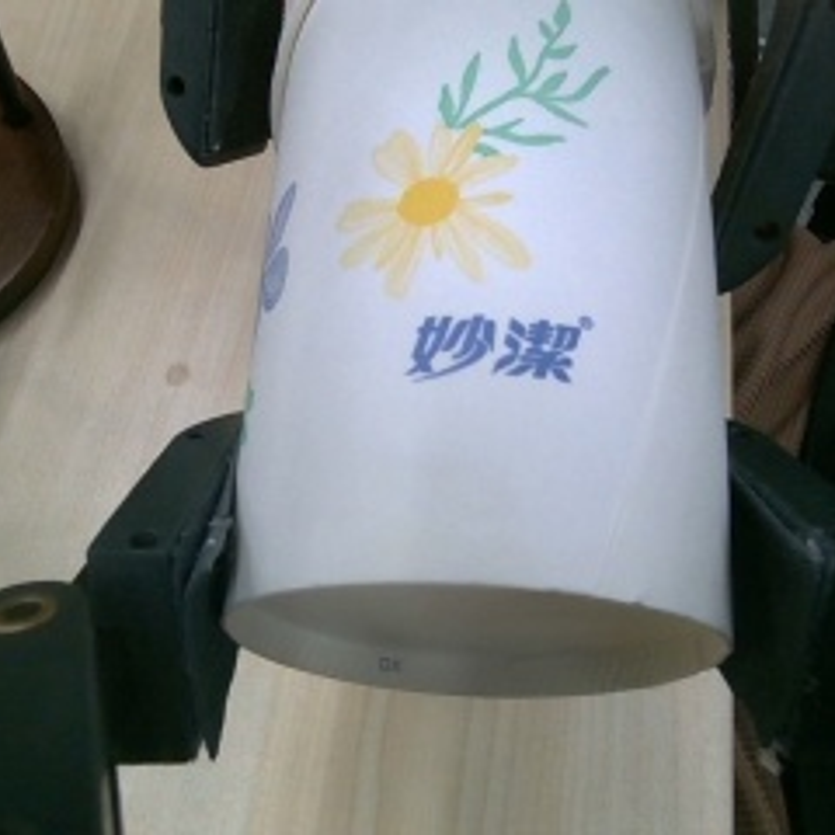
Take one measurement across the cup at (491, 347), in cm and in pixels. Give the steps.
Actual size ≈ 4.5 cm
Edge pixels: (255, 347), (718, 347)
Size in pixels = 718 - 255 = 463 px
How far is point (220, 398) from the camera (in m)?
0.197
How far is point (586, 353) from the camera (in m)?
0.062
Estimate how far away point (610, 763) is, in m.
0.171
